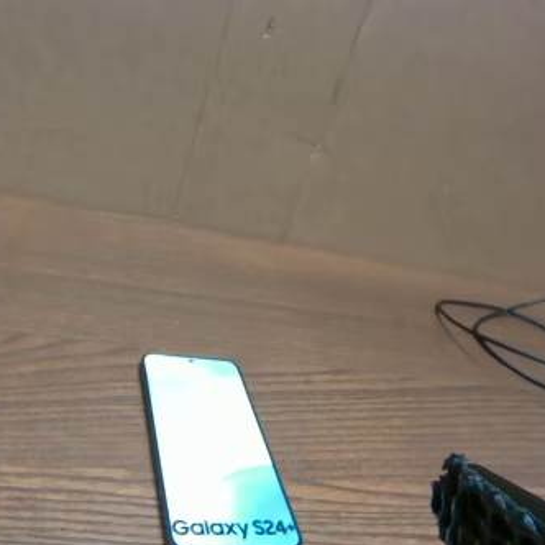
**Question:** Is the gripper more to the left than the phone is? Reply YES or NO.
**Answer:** YES

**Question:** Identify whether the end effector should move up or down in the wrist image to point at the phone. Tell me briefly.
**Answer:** Per the wrist feed, pointing the jaws at the phone needs a move down.

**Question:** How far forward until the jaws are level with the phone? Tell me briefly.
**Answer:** The phone lies ahead of the gripper tips, along the gripper axis, by 148 millimetres.

